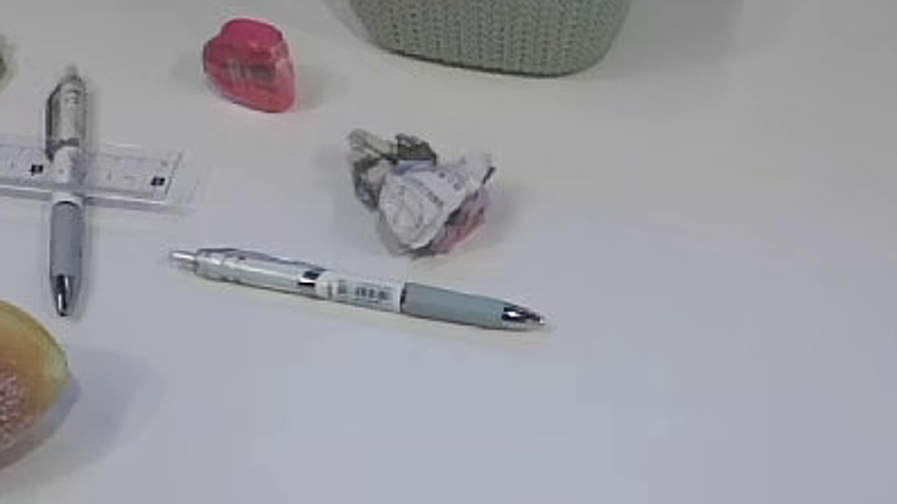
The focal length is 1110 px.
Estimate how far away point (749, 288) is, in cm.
44.9
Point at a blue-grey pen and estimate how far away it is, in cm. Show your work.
Position in the image: (220, 265)
Edges: (172, 254), (541, 322)
Apparent size = sqrt((541 - 172)^2 + (322 - 254)^2) = 375 px
Physical size ≈ 14.8 cm
Depth = focal length * physical size / apparent size = 1110 * 14.8 / 375 = 43.8 cm
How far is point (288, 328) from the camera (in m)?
0.42
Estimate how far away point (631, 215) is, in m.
0.47
